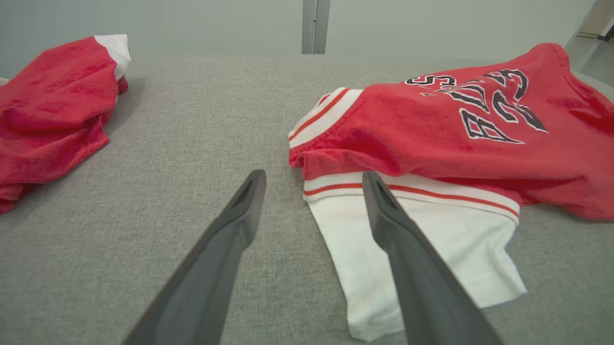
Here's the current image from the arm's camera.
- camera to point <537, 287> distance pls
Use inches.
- about 5.7 inches
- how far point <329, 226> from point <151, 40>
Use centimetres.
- about 74.8 centimetres
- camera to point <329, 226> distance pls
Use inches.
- about 6.2 inches
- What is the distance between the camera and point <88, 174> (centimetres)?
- about 18.1 centimetres
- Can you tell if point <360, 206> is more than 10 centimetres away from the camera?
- yes
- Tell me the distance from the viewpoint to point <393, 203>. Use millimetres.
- about 84 millimetres
